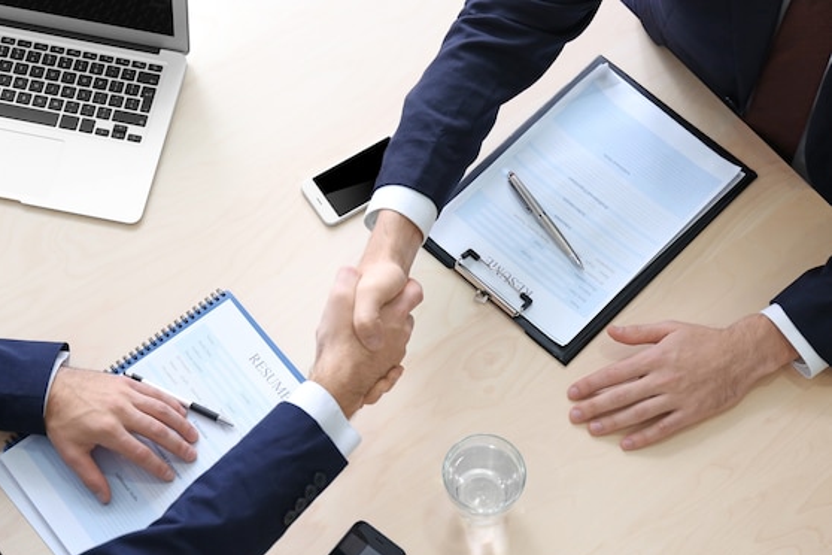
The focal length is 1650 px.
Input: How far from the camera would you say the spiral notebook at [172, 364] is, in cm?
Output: 163.5
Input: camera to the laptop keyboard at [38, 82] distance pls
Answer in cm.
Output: 175.7
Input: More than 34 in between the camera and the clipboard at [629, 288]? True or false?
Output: true
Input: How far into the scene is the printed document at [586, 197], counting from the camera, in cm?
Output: 171.2
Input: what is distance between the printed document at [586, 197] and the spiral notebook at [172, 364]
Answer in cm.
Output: 45.9
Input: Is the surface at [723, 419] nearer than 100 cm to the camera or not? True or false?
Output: false
